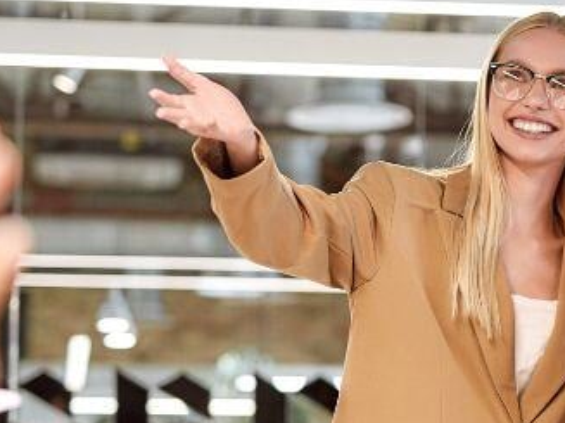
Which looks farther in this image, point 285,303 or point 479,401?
point 285,303

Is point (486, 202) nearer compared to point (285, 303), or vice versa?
point (486, 202)

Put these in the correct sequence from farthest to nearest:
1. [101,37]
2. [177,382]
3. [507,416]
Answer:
[177,382], [101,37], [507,416]

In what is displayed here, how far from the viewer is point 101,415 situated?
26.2 ft

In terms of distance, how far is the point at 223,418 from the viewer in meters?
7.92

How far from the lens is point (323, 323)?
8145mm

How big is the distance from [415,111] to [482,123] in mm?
5788

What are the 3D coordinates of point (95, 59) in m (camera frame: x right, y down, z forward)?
(-0.57, -0.47, 6.37)

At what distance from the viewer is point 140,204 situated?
27.3 ft

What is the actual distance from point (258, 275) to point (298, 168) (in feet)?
1.52

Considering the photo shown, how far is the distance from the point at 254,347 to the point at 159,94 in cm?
615

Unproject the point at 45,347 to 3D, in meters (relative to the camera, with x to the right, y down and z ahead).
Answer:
(-0.91, 0.53, 8.01)

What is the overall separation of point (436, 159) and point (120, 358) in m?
1.48

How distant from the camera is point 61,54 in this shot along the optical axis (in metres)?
6.40

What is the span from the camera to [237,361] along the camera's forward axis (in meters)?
8.16

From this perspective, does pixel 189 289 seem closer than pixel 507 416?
No

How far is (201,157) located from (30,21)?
4388mm

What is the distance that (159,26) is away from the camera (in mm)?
6504

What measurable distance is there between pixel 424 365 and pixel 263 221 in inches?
10.0

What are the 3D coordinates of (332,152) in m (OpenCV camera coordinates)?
(0.20, -0.24, 8.24)

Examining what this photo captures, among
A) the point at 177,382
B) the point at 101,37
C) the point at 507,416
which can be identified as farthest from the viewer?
the point at 177,382

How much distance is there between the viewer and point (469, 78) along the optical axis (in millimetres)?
6335

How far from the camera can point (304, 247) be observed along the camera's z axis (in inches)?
89.0
